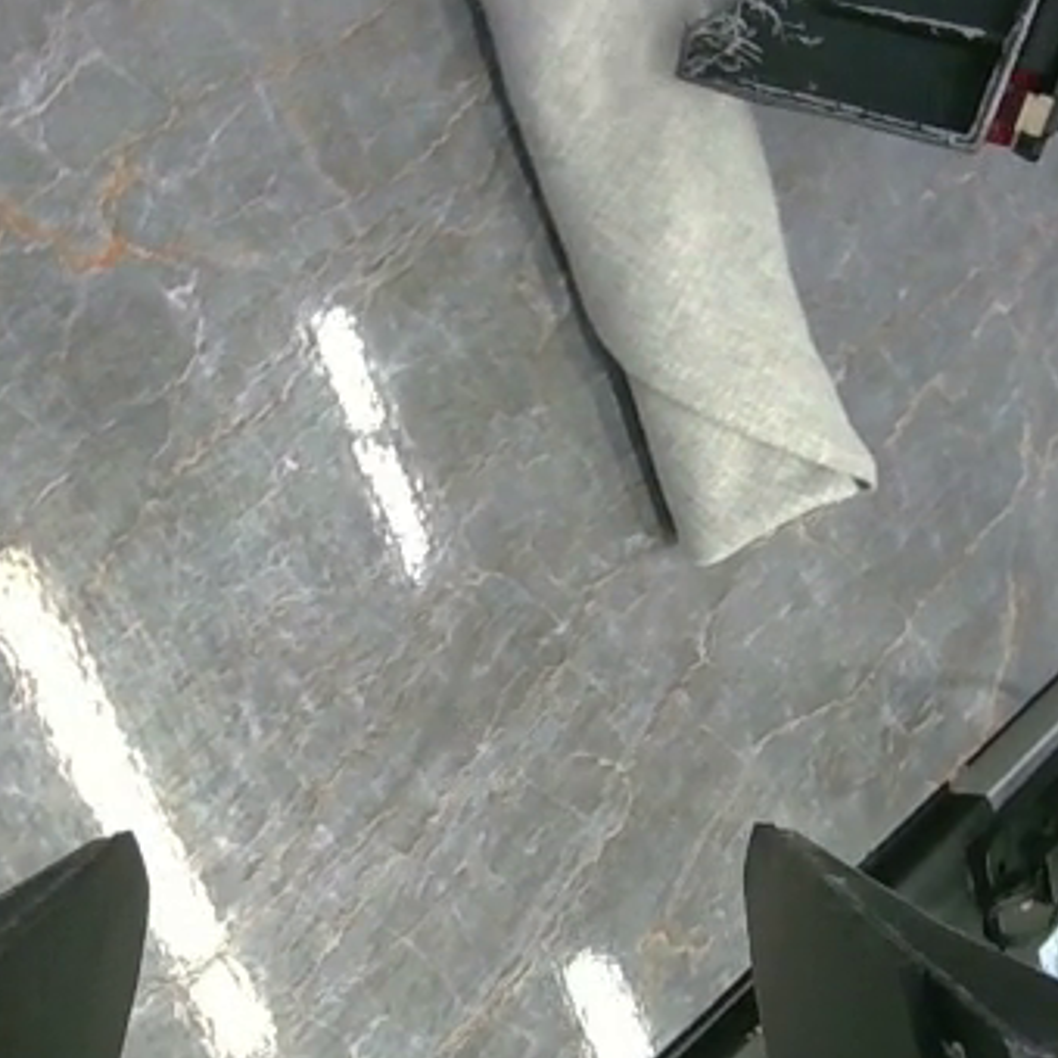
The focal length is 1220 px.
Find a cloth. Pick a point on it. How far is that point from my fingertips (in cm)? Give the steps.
Where the fingertips would meet: at (442, 861), depth ≈ 14.9 cm
Cloth: at (648, 160), depth ≈ 34.2 cm
Ahead = object depth − fingertip depth = 34.2 − 14.9 = 19.3 cm
Right of the fingertips ≈ 5.6 cm
Down from the fingertips ≈ -17.3 cm
Straight-line distance = √(ahead² + right² + down²) = √(19.3² + 5.6² + (-17.3)²) = 26.5 cm
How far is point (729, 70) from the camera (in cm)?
30.9
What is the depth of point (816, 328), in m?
0.446
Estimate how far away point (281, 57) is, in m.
0.310
